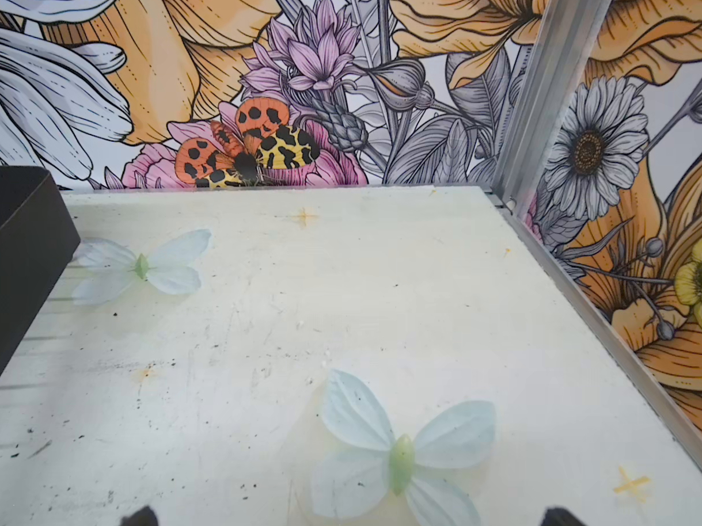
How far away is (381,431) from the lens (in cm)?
21.0

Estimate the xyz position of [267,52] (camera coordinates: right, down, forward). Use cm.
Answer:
(-7.8, -18.0, 38.2)

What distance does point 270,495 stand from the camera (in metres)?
0.180

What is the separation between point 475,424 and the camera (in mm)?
218

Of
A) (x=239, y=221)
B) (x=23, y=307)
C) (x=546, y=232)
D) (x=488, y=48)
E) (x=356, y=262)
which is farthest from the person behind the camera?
(x=546, y=232)

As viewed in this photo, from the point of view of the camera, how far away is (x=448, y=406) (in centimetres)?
22.6

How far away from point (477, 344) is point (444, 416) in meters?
0.064

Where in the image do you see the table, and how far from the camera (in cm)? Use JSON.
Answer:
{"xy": [269, 348], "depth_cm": 25.0}

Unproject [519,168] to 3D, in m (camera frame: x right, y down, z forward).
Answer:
(0.194, -0.099, 0.461)

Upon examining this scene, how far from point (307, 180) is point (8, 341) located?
31.4 centimetres

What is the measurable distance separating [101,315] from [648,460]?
35.1 cm

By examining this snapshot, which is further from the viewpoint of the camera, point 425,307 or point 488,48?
point 488,48

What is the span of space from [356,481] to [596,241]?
1.068ft

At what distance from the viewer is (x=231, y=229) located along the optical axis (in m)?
0.353

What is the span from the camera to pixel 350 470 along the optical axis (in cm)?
19.2

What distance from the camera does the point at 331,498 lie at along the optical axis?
180 mm

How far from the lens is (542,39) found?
0.411 metres

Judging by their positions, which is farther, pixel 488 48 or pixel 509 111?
pixel 509 111
